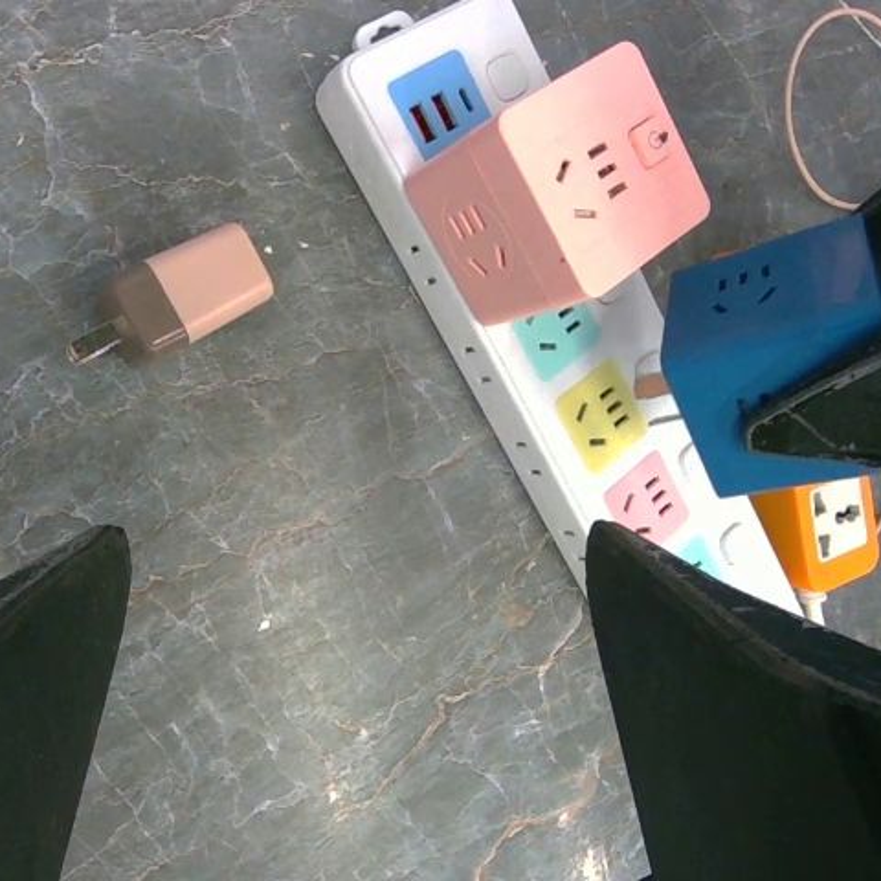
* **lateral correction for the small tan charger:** left by 1.7 in
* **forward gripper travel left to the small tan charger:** 4.0 in
